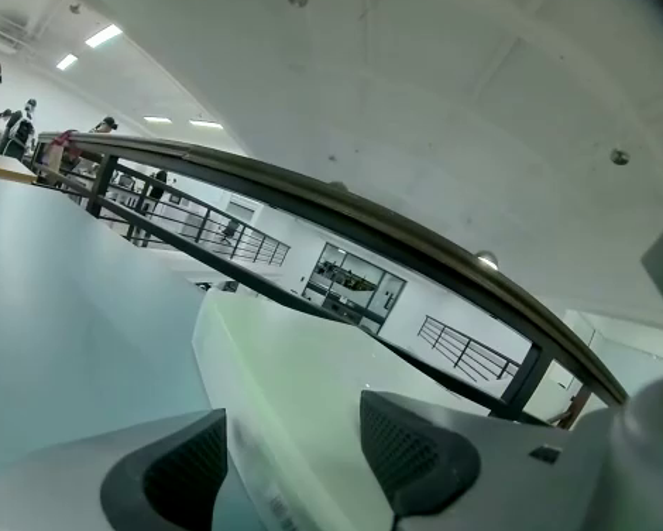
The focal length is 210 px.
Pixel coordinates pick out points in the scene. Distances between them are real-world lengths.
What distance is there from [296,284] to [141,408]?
6.951 m

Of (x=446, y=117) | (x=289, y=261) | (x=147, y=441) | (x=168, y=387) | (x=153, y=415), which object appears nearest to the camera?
(x=147, y=441)

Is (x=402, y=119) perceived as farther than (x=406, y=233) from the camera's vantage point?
Yes

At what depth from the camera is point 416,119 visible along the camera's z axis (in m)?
2.826

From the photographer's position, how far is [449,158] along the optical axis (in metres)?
3.205

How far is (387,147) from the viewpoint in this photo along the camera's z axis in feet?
11.652

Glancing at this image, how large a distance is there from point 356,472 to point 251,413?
2.15 inches

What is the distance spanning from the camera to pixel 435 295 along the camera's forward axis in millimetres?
6279

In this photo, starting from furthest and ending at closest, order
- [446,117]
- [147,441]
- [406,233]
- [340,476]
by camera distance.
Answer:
1. [446,117]
2. [406,233]
3. [340,476]
4. [147,441]

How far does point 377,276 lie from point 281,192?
6452mm

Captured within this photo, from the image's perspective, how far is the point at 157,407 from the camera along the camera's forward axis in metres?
0.091

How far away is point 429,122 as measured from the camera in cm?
278.0

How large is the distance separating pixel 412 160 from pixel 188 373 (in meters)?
4.247

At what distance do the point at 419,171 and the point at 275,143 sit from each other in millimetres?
2735

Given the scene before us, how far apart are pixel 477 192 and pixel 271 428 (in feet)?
14.839

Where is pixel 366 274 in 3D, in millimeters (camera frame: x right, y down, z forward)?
(1083, 277, 6704)

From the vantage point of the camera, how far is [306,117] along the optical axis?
334.4 cm

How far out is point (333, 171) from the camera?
4.662 metres

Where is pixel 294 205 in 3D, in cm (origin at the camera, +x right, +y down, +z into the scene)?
(-7.1, -11.9, 41.2)

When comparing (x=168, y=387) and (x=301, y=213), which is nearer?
(x=168, y=387)

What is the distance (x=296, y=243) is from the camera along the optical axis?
22.808ft

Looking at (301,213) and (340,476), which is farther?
(301,213)

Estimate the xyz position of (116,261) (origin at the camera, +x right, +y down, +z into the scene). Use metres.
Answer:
(-0.333, -0.018, 0.238)
